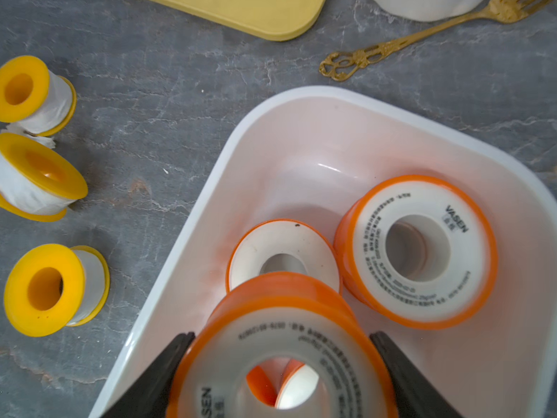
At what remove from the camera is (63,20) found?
23.8 centimetres

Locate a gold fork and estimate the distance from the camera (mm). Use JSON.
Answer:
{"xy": [427, 36], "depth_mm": 188}

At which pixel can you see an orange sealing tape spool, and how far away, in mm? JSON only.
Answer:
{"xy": [279, 322], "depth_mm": 69}

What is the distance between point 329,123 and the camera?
13.5cm

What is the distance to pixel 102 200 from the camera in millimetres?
201

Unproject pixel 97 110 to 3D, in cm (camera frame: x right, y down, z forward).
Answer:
(-16.3, -8.3, 21.6)

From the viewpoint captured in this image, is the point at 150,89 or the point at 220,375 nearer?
the point at 220,375

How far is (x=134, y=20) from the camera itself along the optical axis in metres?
0.228

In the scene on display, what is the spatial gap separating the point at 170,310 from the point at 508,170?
0.175 m

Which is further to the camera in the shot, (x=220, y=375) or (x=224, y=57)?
(x=224, y=57)

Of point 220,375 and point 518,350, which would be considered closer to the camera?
point 220,375

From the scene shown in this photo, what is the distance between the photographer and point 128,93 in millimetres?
216

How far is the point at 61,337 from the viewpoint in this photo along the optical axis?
0.186m

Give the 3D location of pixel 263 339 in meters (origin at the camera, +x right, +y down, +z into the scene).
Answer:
(-0.004, 0.035, 0.069)

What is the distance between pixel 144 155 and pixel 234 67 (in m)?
0.105

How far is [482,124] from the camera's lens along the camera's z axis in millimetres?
175

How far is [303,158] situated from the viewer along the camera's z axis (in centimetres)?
17.6

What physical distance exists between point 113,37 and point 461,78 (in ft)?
1.005

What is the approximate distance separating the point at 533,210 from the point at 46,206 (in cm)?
28.7
